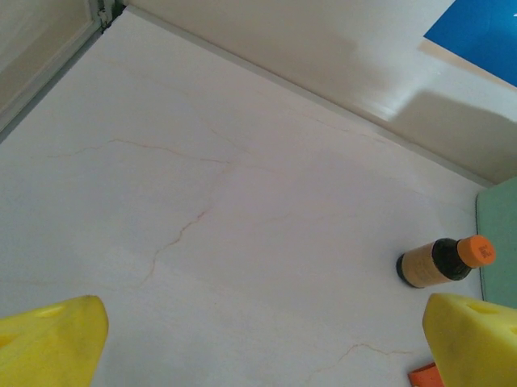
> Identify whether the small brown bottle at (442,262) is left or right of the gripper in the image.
Right
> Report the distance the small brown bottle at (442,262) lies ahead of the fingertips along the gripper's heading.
18.8 cm
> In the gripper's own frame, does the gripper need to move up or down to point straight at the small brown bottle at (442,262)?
Down
